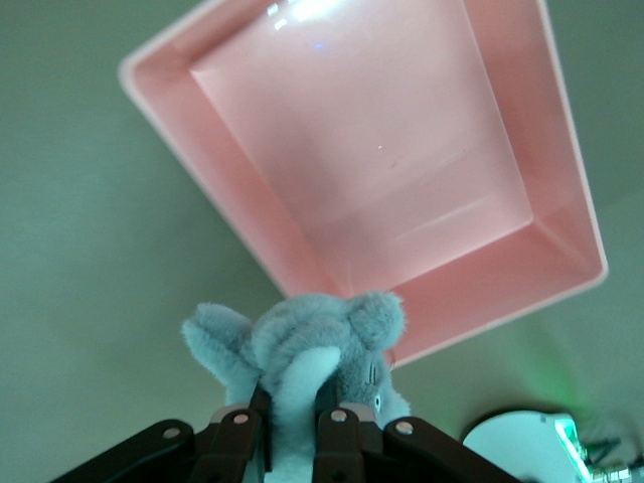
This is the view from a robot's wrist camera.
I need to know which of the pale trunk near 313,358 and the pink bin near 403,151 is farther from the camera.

pink bin

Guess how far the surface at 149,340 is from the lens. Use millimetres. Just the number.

474

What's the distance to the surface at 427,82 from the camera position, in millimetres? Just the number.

329

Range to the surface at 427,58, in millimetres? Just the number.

320

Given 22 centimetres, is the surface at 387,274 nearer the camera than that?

No.

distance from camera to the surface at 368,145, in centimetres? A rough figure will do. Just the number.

36

